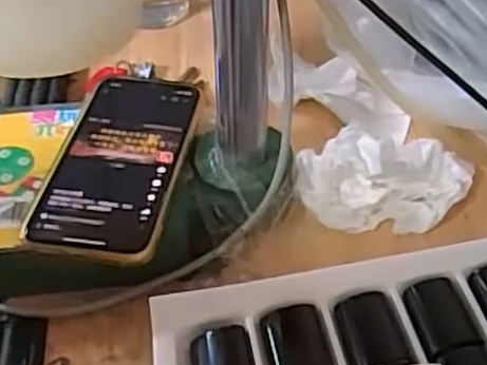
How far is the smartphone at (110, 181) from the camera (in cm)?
43.9
